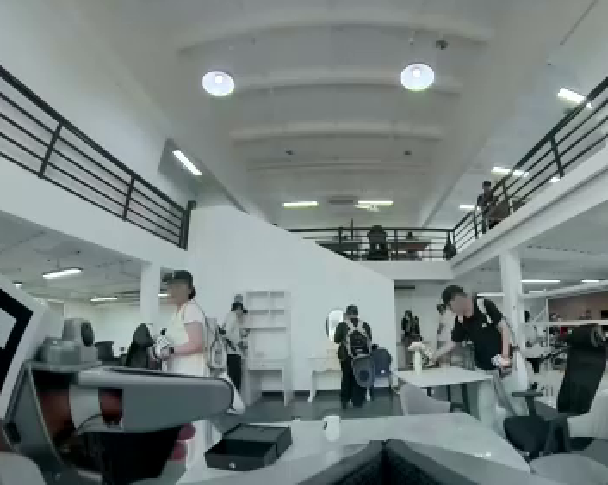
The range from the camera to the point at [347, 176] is 330.6 inches.
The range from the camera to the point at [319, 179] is 341.3 inches.
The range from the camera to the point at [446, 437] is 28.3 inches.
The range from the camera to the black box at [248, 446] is 33.2 inches.
